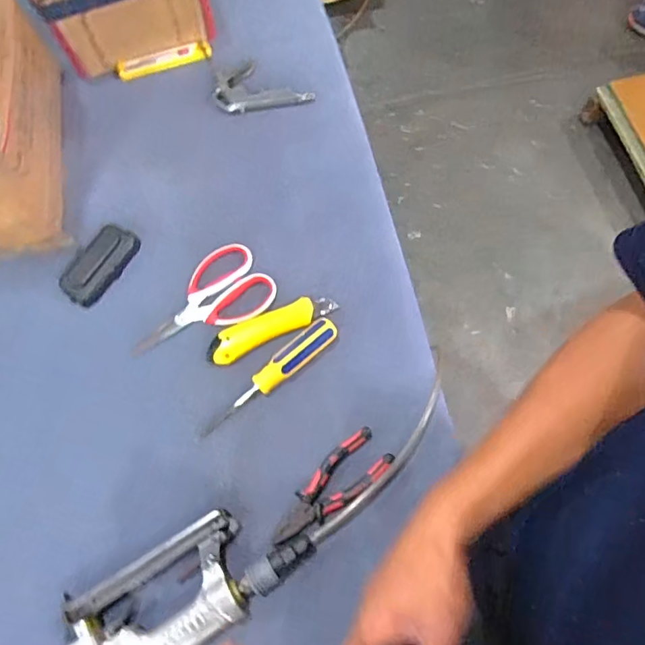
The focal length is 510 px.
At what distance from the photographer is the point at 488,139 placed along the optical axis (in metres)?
1.614

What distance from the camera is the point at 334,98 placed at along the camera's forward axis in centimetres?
72.9

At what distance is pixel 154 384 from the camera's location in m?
0.604

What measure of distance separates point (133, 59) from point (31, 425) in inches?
20.75

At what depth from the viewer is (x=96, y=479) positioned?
0.572 m

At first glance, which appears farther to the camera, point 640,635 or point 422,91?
point 422,91

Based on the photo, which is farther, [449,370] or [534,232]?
[534,232]

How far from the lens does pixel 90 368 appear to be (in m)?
0.613

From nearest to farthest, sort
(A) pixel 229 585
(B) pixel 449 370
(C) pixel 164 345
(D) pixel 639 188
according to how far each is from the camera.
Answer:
(A) pixel 229 585 → (C) pixel 164 345 → (B) pixel 449 370 → (D) pixel 639 188

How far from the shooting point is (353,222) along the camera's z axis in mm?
663

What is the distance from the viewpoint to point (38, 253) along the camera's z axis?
62.9 centimetres

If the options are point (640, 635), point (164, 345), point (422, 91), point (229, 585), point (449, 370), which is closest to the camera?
point (640, 635)

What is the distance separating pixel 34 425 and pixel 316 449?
1.087 ft

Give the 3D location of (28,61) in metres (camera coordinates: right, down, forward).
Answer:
(-0.359, -0.319, 0.620)

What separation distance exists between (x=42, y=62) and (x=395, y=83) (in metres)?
1.248

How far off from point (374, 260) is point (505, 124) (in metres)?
1.259

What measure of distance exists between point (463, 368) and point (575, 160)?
0.758 meters

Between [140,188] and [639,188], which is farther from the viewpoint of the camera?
[639,188]

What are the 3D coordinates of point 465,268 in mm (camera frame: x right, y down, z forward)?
(414, -156, 1472)

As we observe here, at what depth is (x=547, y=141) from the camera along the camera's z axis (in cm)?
159.7

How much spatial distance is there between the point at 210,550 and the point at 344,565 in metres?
0.141

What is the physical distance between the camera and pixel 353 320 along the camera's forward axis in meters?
0.615

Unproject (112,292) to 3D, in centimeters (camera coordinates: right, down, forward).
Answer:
(-26.1, -3.7, 63.0)
